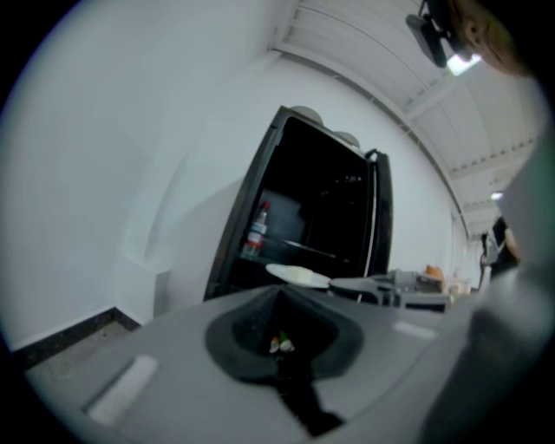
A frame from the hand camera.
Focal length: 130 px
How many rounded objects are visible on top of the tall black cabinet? Two.
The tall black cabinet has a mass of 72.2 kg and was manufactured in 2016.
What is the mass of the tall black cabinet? 72.2 kg.
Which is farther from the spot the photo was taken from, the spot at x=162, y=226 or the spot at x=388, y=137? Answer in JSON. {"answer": "spot at x=388, y=137"}
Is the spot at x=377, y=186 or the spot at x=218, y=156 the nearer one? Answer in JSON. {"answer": "spot at x=377, y=186"}
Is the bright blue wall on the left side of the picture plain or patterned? The wall is white, and plain.
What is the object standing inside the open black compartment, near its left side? A bottle.
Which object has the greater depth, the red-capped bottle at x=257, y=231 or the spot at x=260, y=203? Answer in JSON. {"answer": "spot at x=260, y=203"}
